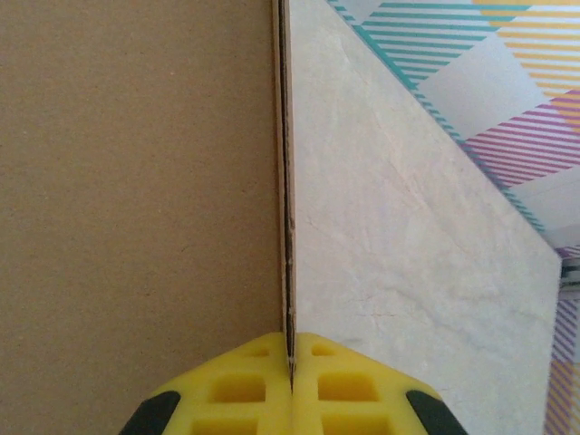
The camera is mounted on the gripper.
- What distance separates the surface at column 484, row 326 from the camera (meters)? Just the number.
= 0.334
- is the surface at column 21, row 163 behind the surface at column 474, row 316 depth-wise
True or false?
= False
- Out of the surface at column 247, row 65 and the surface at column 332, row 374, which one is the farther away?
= surface at column 247, row 65
